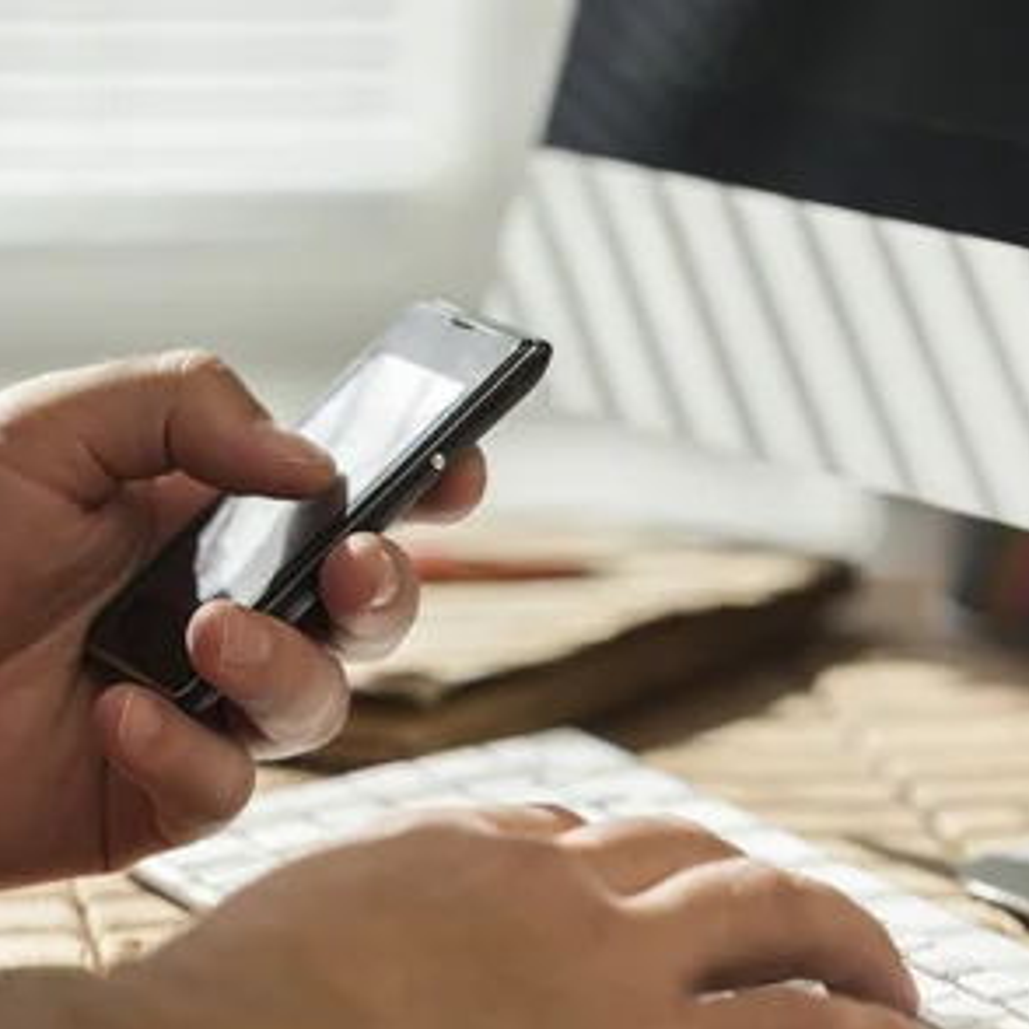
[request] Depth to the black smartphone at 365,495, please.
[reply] 107.1 centimeters
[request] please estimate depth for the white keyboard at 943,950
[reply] 101.1 centimeters
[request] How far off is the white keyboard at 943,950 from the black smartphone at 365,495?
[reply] 16.8 centimeters
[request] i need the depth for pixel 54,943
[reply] 107.3 centimeters
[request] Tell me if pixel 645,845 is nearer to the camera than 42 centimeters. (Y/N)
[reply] N
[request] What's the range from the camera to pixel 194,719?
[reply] 108.8 centimeters
